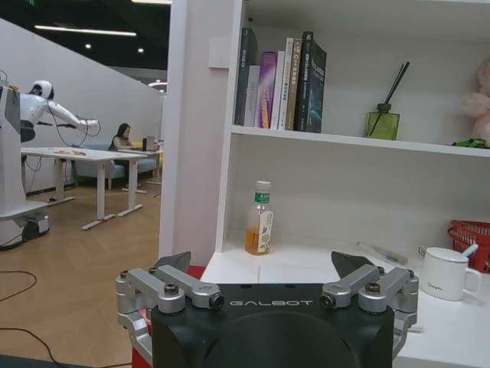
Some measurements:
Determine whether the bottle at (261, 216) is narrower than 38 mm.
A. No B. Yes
A.
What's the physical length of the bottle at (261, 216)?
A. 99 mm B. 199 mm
B.
